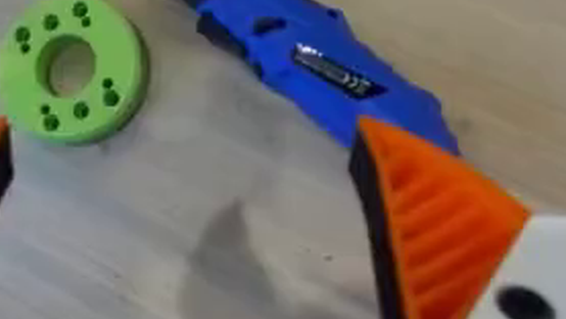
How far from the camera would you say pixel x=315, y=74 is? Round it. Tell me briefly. Pixel x=315, y=74 sits about 0.36 m away.
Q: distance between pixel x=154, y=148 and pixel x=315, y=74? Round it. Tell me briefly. Close to 0.11 m.
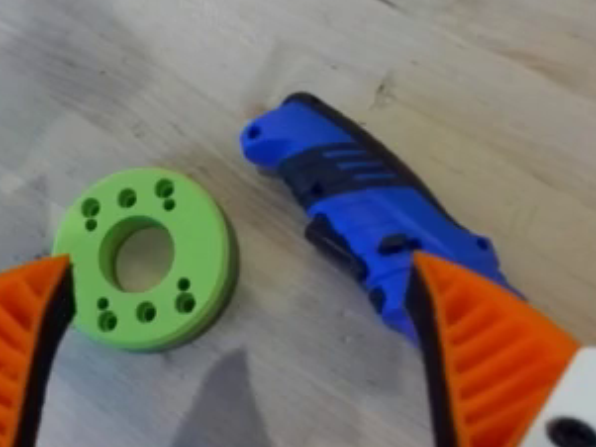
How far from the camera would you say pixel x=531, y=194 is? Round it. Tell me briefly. Pixel x=531, y=194 sits about 0.34 m away.
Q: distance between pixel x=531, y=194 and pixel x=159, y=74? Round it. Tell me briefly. Close to 0.19 m.
